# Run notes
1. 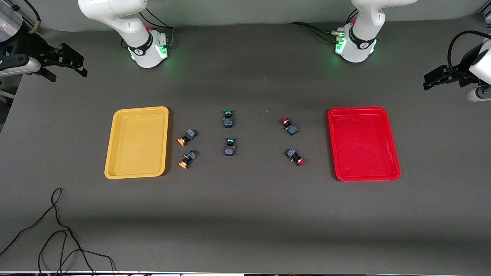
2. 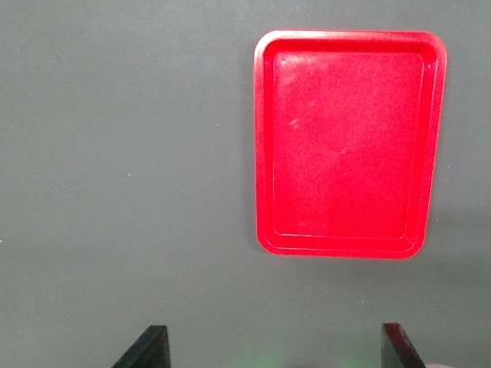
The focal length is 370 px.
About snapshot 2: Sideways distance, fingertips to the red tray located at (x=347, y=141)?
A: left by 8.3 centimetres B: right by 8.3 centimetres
B: right by 8.3 centimetres
